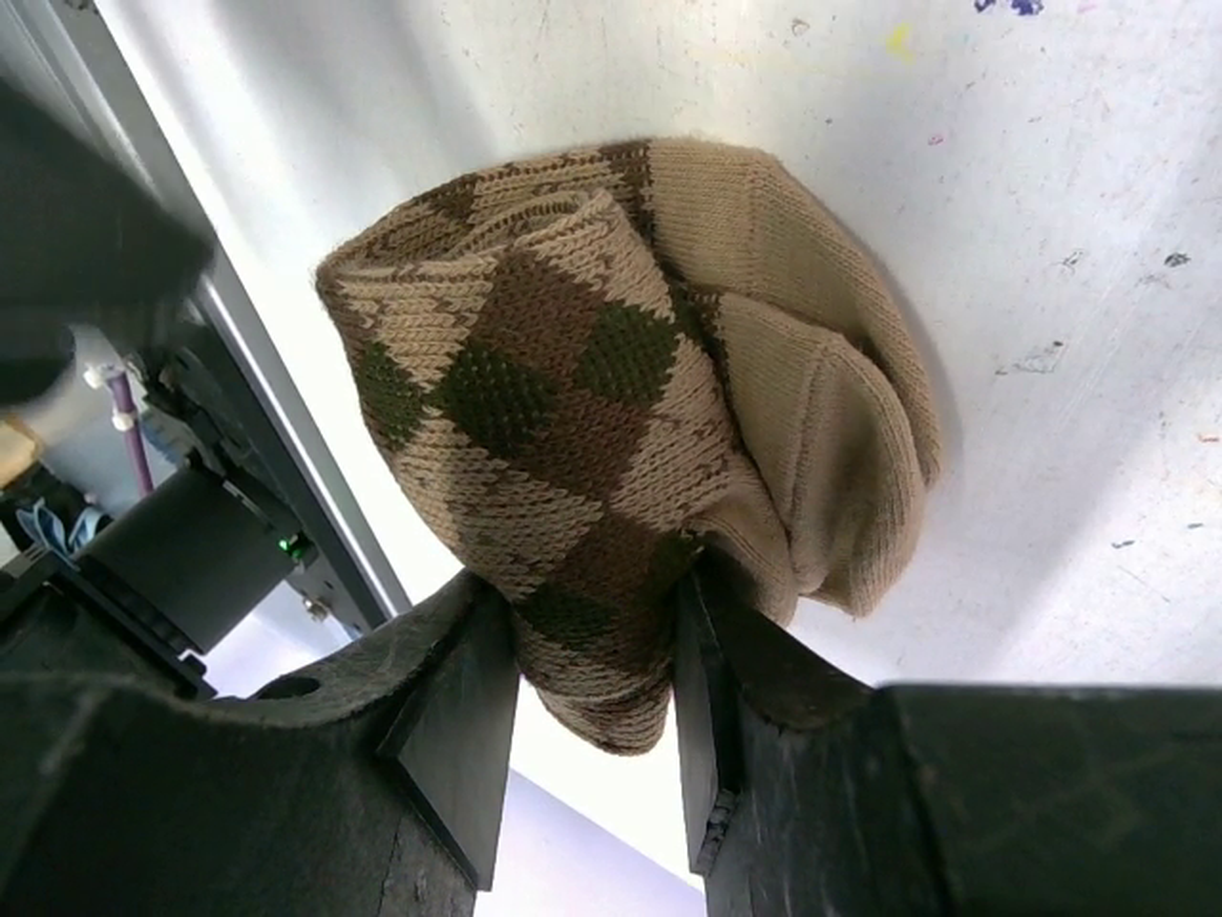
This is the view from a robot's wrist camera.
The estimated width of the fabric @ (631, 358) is 7.0 cm.
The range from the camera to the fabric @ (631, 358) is 9.5 cm.
